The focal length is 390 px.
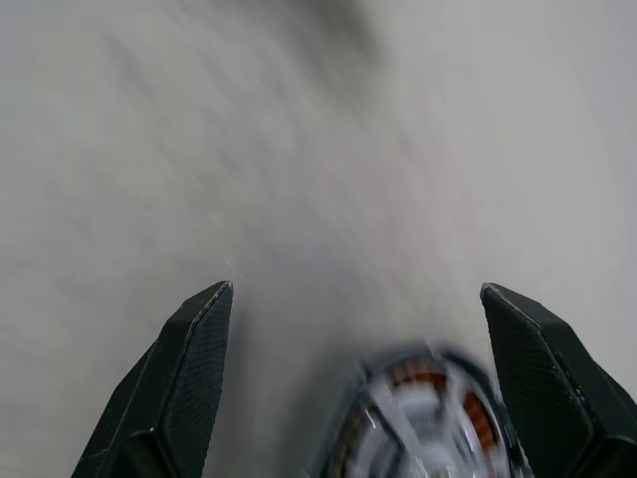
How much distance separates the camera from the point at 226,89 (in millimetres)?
150

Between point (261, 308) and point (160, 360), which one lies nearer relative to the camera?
point (160, 360)

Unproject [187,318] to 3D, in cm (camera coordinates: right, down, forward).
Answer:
(-2.6, 1.7, 8.1)

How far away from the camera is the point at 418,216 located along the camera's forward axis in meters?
0.179

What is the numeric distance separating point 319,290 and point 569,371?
0.084 meters

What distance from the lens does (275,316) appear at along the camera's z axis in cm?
12.8

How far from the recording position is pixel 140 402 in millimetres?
65

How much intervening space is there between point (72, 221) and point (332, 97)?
4.59 inches

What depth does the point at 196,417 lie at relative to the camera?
0.074 metres

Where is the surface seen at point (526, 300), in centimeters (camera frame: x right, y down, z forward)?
(4.9, 1.4, 8.9)

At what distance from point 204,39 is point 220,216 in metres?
0.073

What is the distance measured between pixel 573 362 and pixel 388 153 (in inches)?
5.07

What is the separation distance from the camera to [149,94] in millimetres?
134

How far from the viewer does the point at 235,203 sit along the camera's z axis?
13.7 cm

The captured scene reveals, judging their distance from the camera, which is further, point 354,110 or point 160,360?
point 354,110

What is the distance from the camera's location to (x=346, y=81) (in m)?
0.182

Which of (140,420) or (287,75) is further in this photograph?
(287,75)

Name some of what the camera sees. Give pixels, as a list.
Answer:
- motor housing (413, 376)
- spoked rotor (423, 453)
